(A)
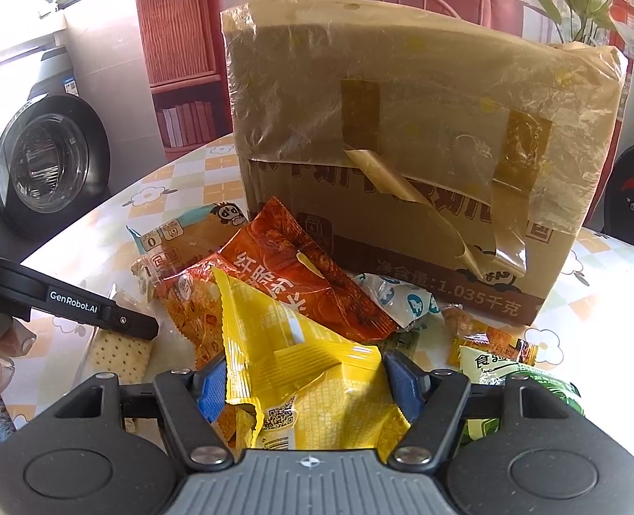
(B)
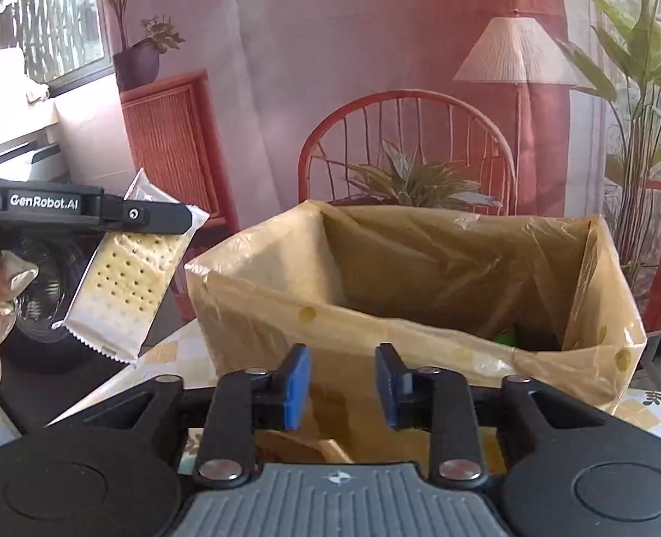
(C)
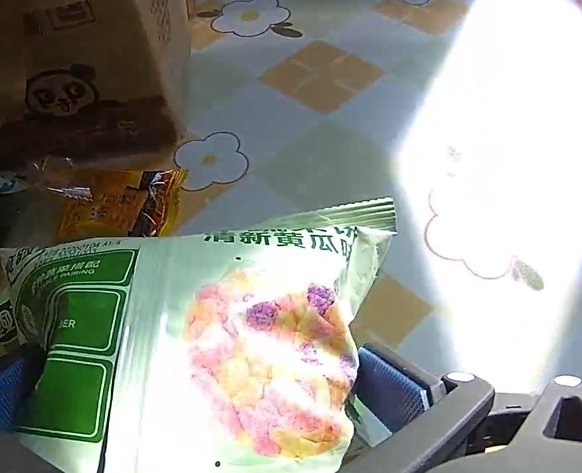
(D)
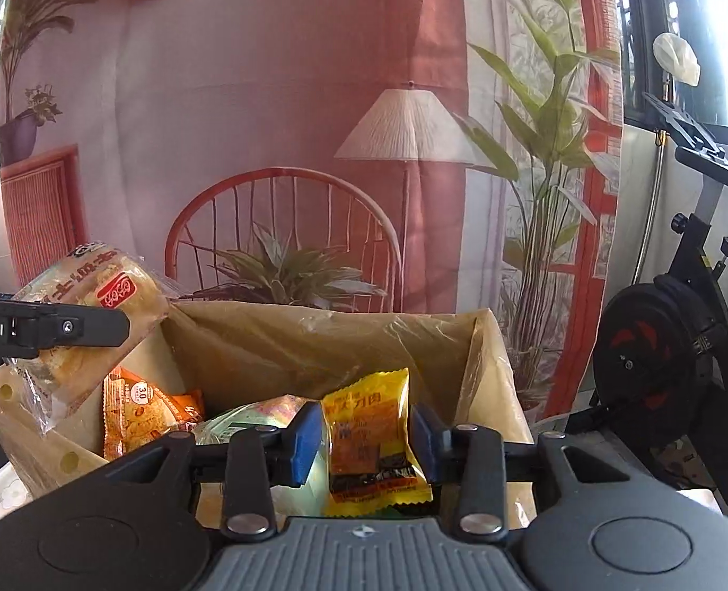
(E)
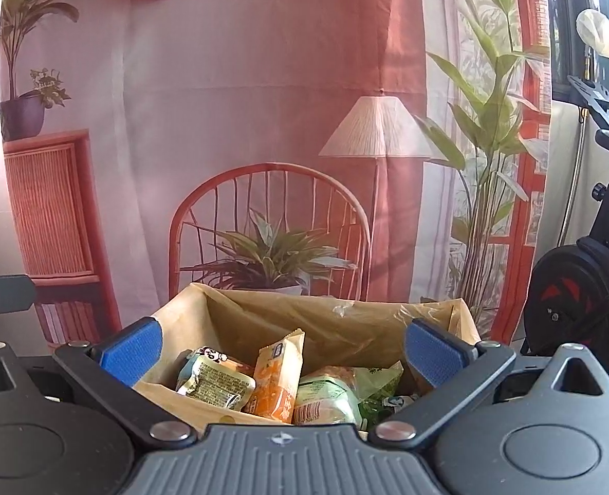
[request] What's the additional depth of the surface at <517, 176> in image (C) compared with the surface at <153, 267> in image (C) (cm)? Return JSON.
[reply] {"estimate_cm": 11.6}
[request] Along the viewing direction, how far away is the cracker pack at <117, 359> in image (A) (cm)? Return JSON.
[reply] {"estimate_cm": 20.2}
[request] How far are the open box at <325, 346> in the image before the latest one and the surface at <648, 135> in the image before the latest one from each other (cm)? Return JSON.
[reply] {"estimate_cm": 132.8}
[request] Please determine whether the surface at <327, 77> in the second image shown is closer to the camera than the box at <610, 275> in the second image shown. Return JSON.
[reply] {"estimate": false}
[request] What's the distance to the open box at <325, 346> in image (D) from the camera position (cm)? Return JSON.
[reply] {"estimate_cm": 28.8}
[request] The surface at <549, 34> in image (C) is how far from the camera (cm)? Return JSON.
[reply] {"estimate_cm": 30.1}
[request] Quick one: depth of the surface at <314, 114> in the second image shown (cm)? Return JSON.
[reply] {"estimate_cm": 66.5}
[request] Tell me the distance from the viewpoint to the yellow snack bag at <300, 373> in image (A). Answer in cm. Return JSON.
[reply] {"estimate_cm": 11.6}
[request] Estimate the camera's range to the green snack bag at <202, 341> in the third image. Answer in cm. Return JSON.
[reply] {"estimate_cm": 10.6}
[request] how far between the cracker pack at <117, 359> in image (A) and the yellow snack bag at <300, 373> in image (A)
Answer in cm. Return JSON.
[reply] {"estimate_cm": 15.9}
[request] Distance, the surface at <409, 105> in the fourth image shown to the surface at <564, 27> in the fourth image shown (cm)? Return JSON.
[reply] {"estimate_cm": 38.7}
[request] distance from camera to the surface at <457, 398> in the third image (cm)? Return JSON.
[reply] {"estimate_cm": 8.6}
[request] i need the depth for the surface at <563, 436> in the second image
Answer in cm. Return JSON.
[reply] {"estimate_cm": 6.1}
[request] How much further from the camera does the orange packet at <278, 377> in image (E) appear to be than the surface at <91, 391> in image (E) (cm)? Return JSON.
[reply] {"estimate_cm": 26.1}
